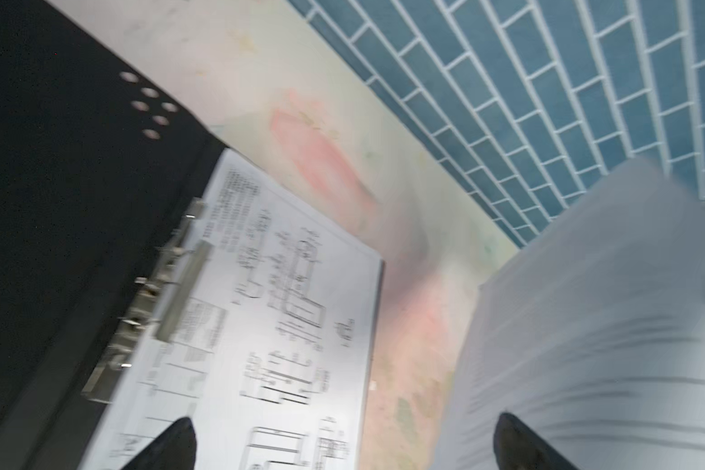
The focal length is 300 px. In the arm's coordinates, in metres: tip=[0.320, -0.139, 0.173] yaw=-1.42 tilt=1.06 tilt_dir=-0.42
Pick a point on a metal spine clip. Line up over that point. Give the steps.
Metal spine clip: at (179, 298)
Going straight down, the gripper lands at: (173, 399)
Offset right in the picture ≈ -0.007 m
Offset up in the picture ≈ 0.063 m
Picture right, in the arm's axes = (cos(yaw), sin(yaw)) = (cos(-1.42), sin(-1.42)) = (0.150, -0.989)
Picture up, in the arm's axes = (-sin(yaw), cos(yaw)) = (0.989, 0.150)
Move = offset right × picture right + offset up × picture up = -0.007 × (0.150, -0.989) + 0.063 × (0.989, 0.150) = (0.061, 0.016) m
Target = tip + move = (0.320, -0.139) + (0.061, 0.016) = (0.381, -0.123) m
Length of the move = √(0.061² + 0.016²) = 0.063 m
Lined up to begin with (within 0.02 m)? 0.063 ≥ 0.02, so no
